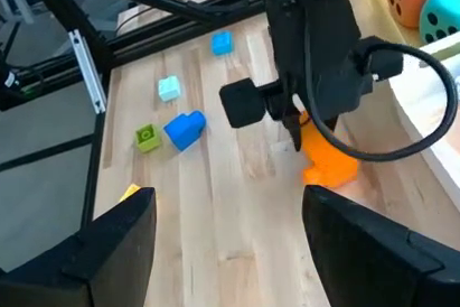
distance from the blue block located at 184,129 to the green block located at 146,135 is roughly 2.8 in
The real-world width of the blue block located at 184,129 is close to 2.2 in.
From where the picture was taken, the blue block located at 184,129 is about 20.6 in away.
